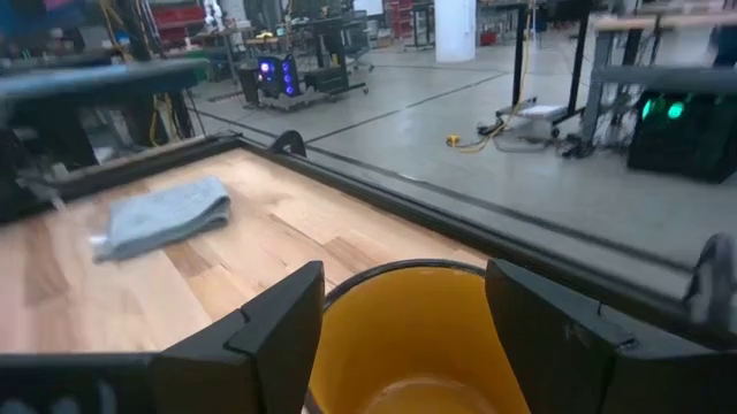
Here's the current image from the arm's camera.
What distance separates the spot at 343,234 from the camera? Roughly is fine. Tell me briefly. -> 427 millimeters.
The spot at 230,147 to the spot at 131,211, how far? Roughly is fine. Tell me briefly. -> 282 millimeters or so.
Please report the distance between the lens and the spot at 397,340. Roughly is fine. Tell me briefly. -> Somewhere near 220 millimeters.
From where this photo was taken, how far away is the spot at 131,211? Roughly is fine. Answer in a sentence. -> The spot at 131,211 sits about 502 millimeters away.
At what distance from the camera does the spot at 556,181 appear? Roughly is fine. Tell me briefly. -> 2313 millimeters from the camera.
What distance is the spot at 303,101 from the camera at? Roughly is fine. Tell me briefly. -> Looks like 4557 millimeters.
Is the spot at 230,147 nearer the camera than the spot at 351,30, or is it the reverse? Answer in a sentence. -> That would be the spot at 230,147.
